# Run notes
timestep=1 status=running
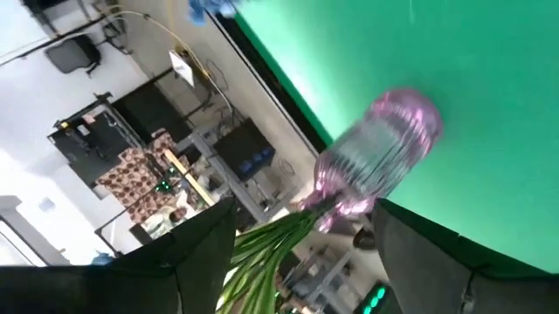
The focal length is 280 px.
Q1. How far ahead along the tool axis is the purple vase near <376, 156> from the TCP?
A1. 10.6 centimeters

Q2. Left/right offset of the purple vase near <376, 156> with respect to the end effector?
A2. 6.1 centimeters right

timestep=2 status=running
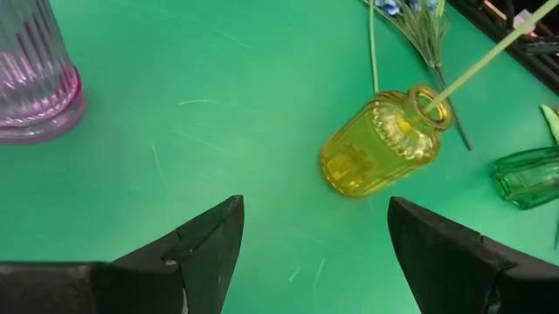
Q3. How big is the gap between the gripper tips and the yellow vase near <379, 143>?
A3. 9.9 centimeters

